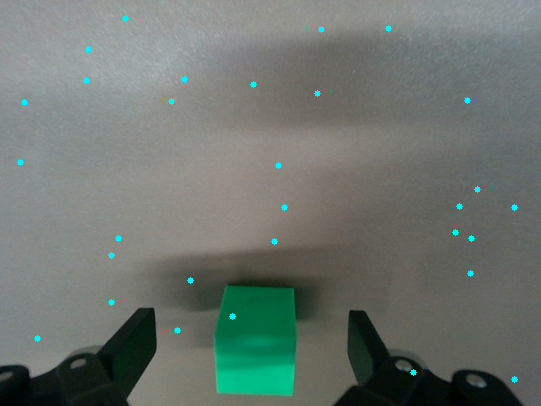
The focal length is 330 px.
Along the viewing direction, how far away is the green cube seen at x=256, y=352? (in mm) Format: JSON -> {"estimate_mm": 134}
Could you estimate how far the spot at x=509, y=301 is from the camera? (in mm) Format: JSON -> {"estimate_mm": 158}
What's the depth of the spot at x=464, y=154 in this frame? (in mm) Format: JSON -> {"estimate_mm": 137}
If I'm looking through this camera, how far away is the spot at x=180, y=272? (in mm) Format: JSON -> {"estimate_mm": 160}
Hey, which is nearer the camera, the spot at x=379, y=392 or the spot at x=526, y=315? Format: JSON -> {"estimate": "spot at x=379, y=392"}
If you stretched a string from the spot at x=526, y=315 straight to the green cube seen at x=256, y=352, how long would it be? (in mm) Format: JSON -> {"estimate_mm": 135}
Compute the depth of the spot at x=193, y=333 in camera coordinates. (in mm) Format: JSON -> {"estimate_mm": 171}
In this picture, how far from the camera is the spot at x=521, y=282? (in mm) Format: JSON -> {"estimate_mm": 155}
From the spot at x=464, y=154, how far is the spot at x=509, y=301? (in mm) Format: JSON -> {"estimate_mm": 79}
